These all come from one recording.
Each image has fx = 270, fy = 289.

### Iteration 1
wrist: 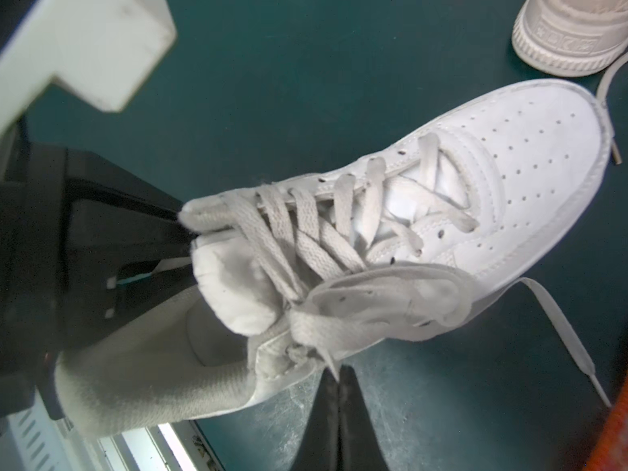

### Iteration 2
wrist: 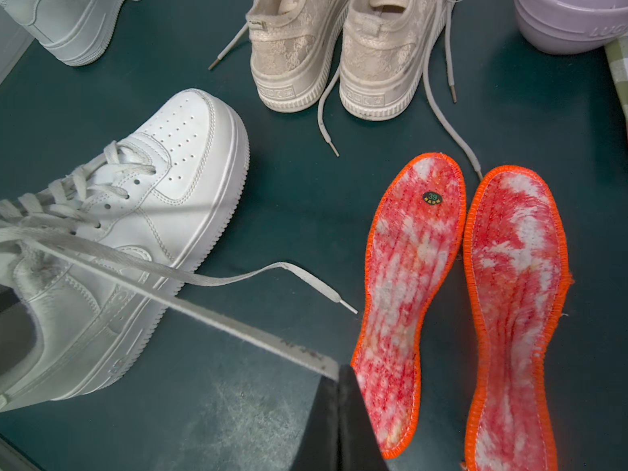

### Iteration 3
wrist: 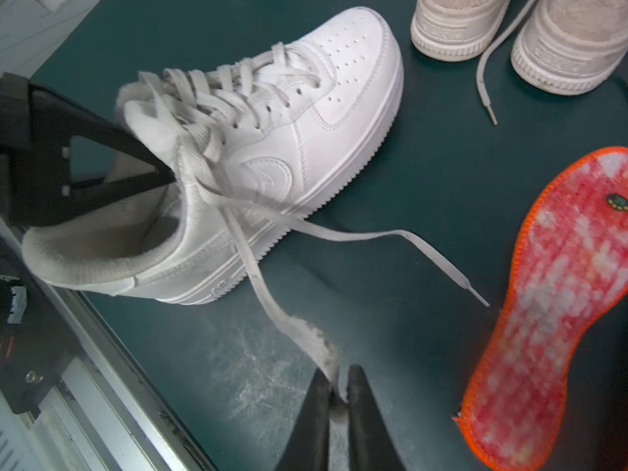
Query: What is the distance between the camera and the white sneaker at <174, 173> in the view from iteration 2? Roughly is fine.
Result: 230 mm
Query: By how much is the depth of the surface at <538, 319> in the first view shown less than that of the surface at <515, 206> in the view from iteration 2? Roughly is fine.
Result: 49 mm
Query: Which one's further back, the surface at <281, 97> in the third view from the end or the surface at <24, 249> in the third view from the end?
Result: The surface at <281, 97> in the third view from the end
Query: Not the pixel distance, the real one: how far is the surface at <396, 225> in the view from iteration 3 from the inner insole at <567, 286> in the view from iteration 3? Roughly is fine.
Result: 124 mm
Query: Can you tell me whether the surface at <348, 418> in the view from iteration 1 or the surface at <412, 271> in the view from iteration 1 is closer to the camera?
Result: The surface at <348, 418> in the view from iteration 1
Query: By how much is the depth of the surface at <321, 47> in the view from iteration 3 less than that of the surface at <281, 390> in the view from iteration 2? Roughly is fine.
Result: 42 mm
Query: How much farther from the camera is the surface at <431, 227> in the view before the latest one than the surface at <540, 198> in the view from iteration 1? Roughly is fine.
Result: 104 mm
